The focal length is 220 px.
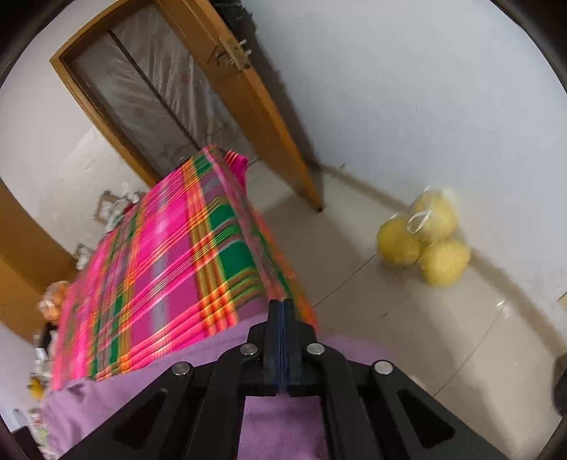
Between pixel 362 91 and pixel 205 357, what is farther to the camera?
pixel 362 91

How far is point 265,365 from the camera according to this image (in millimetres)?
72

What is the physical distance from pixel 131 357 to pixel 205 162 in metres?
0.367

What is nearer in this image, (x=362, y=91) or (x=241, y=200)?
(x=241, y=200)

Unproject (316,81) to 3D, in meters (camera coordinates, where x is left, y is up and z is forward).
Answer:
(-0.153, 0.711, 0.720)

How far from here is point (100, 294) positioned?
302 millimetres

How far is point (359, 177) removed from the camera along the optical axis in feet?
3.389

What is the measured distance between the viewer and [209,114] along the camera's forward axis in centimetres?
147.7

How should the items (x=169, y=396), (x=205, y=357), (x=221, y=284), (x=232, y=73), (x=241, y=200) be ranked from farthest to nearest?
(x=232, y=73) > (x=241, y=200) > (x=221, y=284) > (x=205, y=357) > (x=169, y=396)

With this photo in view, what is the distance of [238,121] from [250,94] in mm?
837

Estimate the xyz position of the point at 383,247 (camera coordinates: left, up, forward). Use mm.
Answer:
(-370, 2, 722)

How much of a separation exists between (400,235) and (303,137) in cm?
91.4

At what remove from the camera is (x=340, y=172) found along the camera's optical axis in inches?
45.82

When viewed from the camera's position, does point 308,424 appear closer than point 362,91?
Yes

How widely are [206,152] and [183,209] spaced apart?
8.71 inches

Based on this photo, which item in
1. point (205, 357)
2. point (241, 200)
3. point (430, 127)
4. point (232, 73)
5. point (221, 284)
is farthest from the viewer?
point (232, 73)

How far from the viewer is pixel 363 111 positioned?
25.89 inches

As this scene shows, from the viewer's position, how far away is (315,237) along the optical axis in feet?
3.534

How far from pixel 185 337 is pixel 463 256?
2.591ft

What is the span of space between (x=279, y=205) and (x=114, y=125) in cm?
141.3

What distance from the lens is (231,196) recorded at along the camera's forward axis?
0.886ft

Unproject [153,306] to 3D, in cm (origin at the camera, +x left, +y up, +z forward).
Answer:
(13.6, -6.3, 19.7)

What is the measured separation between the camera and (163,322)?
6.94 inches
